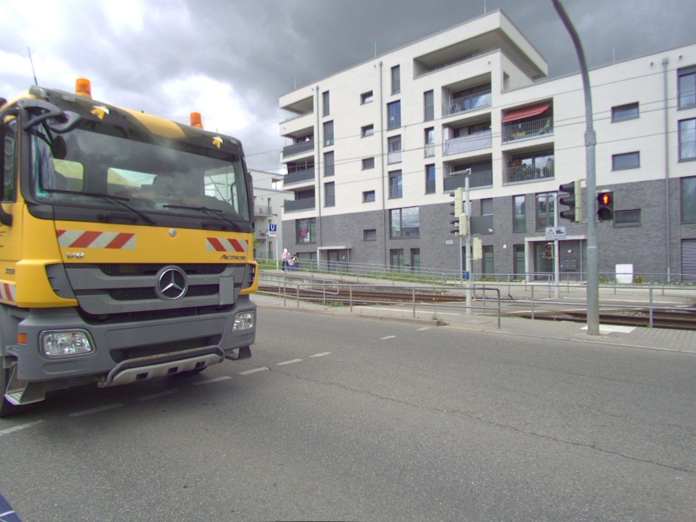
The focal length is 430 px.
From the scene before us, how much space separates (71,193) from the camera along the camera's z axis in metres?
5.20

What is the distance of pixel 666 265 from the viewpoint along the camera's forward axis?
85.9 feet

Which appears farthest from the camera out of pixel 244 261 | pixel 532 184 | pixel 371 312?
pixel 532 184

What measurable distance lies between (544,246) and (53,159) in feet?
108

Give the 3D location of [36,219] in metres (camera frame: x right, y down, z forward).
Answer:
(-2.63, -0.34, 3.47)

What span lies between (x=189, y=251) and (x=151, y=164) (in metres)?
2.31

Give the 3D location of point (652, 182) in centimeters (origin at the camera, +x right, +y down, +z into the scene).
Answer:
(1754, -444, 2653)

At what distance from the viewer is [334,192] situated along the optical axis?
4117cm

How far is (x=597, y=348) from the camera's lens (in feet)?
25.7

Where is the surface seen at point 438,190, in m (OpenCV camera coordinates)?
(7.04, -5.38, 34.70)

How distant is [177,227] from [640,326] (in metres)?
10.4

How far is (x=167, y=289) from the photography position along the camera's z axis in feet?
14.5

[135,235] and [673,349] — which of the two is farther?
[673,349]

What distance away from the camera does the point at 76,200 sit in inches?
211

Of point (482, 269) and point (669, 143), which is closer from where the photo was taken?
point (669, 143)

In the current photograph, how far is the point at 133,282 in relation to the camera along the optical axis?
402 cm

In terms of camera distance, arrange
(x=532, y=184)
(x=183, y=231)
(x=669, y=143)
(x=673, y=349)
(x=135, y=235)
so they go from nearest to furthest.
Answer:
(x=135, y=235) → (x=183, y=231) → (x=673, y=349) → (x=669, y=143) → (x=532, y=184)

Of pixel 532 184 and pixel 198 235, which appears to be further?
pixel 532 184

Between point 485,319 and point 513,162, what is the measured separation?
77.8 ft

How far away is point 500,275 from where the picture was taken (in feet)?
105

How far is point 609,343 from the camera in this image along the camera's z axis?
26.6 ft

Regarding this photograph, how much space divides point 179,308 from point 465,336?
244 inches

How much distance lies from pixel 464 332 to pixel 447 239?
25747mm
